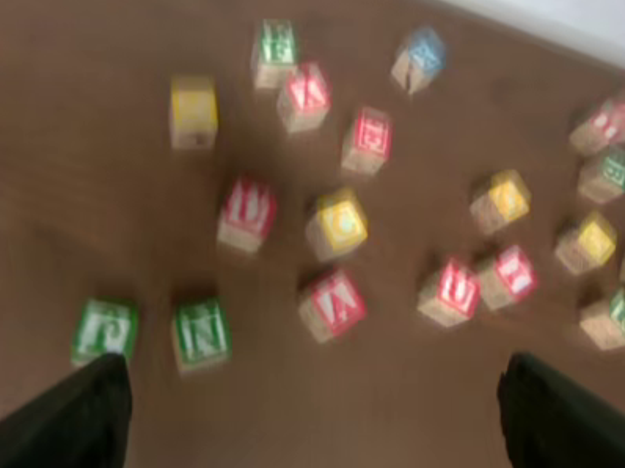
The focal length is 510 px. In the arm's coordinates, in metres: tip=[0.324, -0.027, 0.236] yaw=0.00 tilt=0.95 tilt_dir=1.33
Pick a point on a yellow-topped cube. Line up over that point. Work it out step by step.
Yellow-topped cube: at (193, 99)
Where the gripper would land: (175, 425)
Offset right in the image ≈ -0.016 m, ignoring height (the point only appears right of the landing spot because of the viewpoint)
Offset up in the image ≈ 0.210 m
Image right, in the arm's axes = (cos(yaw), sin(yaw)) = (cos(0.00), sin(0.00)) = (1.000, 0.000)
Image up, in the arm's axes = (-sin(yaw), cos(yaw)) = (0.000, 1.000)
Move = offset right × image right + offset up × image up = -0.016 × (1.000, 0.000) + 0.210 × (0.000, 1.000) = (-0.016, 0.210) m
New position = tip + move = (0.324, -0.027) + (-0.016, 0.210) = (0.308, 0.183) m
Distance to move = √((-0.016)² + 0.210²) = 0.211 m
Lined up before the move (within 0.02 m)? 0.211 ≥ 0.02, so no
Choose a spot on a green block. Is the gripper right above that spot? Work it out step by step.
Green block: at (278, 46)
Where the gripper would land: (175, 425)
Offset right in the image ≈ 0.042 m
Offset up in the image ≈ 0.276 m
Image right, in the arm's axes = (cos(yaw), sin(yaw)) = (cos(0.00), sin(0.00)) = (1.000, 0.000)
Image up, in the arm's axes = (-sin(yaw), cos(yaw)) = (0.000, 1.000)
Move = offset right × image right + offset up × image up = 0.042 × (1.000, 0.000) + 0.276 × (0.000, 1.000) = (0.042, 0.276) m
New position = tip + move = (0.324, -0.027) + (0.042, 0.276) = (0.366, 0.249) m
Distance to move = √(0.042² + 0.276²) = 0.279 m
Lined up (within 0.02 m)? 0.279 ≥ 0.02, so no
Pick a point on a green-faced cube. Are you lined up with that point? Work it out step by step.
Green-faced cube: at (107, 327)
Where the gripper would land: (175, 425)
Offset right in the image ≈ -0.046 m
Offset up in the image ≈ 0.048 m
Image right, in the arm's axes = (cos(yaw), sin(yaw)) = (cos(0.00), sin(0.00)) = (1.000, 0.000)
Image up, in the arm's axes = (-sin(yaw), cos(yaw)) = (0.000, 1.000)
Move = offset right × image right + offset up × image up = -0.046 × (1.000, 0.000) + 0.048 × (0.000, 1.000) = (-0.046, 0.048) m
New position = tip + move = (0.324, -0.027) + (-0.046, 0.048) = (0.278, 0.021) m
Distance to move = √((-0.046)² + 0.048²) = 0.066 m
Lined up (within 0.02 m)? 0.066 ≥ 0.02, so no
